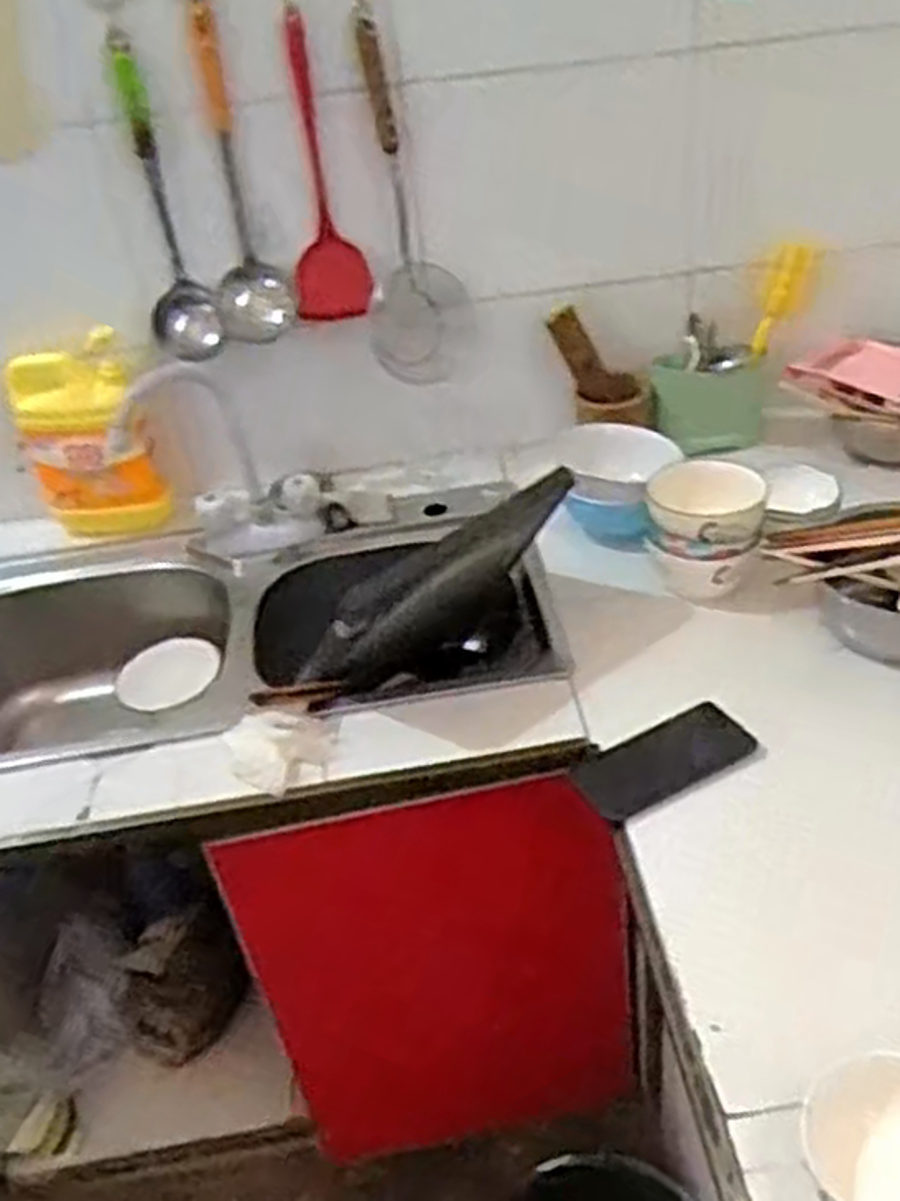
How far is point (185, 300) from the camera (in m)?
1.180
